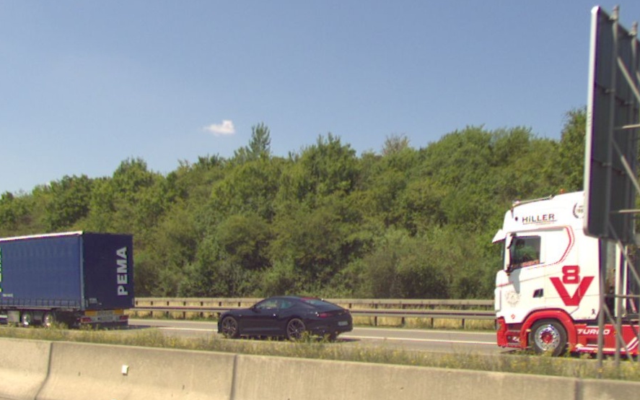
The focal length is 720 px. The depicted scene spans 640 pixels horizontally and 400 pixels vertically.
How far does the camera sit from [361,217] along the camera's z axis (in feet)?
158

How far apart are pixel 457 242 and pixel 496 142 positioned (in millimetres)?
13749

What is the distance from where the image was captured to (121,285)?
29.8 meters

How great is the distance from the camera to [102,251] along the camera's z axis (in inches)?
1149

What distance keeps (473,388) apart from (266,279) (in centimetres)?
4218

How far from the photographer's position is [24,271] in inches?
1222

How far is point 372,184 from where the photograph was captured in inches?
1992

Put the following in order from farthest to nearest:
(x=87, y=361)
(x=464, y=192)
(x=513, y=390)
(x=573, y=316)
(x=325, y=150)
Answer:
(x=325, y=150) → (x=464, y=192) → (x=573, y=316) → (x=87, y=361) → (x=513, y=390)

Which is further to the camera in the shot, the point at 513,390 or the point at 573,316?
the point at 573,316

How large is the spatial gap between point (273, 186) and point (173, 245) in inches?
350

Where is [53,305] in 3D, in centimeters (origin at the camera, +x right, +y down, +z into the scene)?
(-1129, 429, 2951)

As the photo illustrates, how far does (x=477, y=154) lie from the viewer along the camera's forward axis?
51.1 metres

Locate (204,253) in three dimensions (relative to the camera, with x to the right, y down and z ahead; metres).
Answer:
(-8.09, 3.62, 49.99)

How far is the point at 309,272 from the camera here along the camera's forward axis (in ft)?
153

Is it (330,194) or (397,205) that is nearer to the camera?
(397,205)

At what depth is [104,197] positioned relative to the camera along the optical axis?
66.7 meters

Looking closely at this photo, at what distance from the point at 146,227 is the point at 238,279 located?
15.0 m

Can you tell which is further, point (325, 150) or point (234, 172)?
point (234, 172)

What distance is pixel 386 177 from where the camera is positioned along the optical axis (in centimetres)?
5202

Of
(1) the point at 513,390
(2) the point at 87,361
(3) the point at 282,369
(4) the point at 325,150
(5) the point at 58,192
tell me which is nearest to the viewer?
(1) the point at 513,390

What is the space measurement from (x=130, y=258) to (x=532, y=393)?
1055 inches

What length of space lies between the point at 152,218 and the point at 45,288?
110 ft

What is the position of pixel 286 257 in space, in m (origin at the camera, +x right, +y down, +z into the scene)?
(-2.20, 3.64, 46.75)
